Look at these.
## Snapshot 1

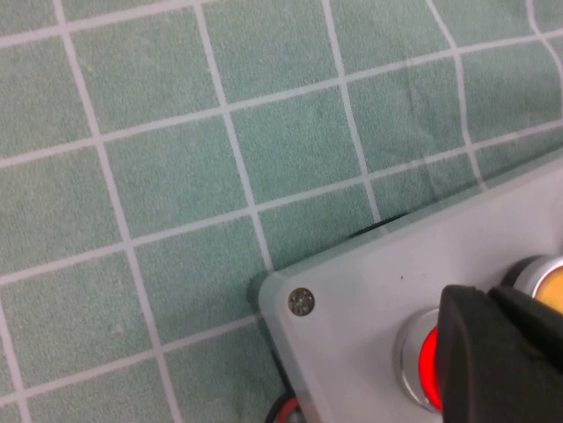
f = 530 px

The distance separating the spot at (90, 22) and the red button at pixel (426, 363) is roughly sixteen centimetres.
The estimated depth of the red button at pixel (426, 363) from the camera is thirteen centimetres.
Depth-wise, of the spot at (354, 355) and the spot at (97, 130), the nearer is the spot at (354, 355).
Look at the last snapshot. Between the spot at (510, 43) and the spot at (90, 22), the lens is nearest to the spot at (90, 22).
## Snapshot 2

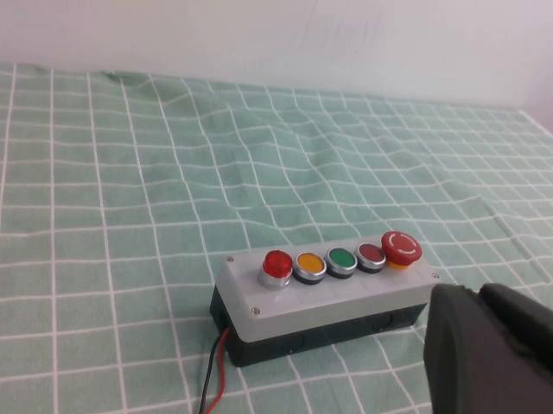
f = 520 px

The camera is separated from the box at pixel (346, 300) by forty-four centimetres.
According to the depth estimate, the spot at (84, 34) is seventy-three centimetres from the camera.
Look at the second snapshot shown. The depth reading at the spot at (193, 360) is forty-four centimetres.
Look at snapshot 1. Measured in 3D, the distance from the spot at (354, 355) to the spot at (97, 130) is twelve centimetres.
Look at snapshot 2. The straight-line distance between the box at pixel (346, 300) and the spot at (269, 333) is seven centimetres.
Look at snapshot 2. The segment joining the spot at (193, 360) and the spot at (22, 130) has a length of thirty-seven centimetres.
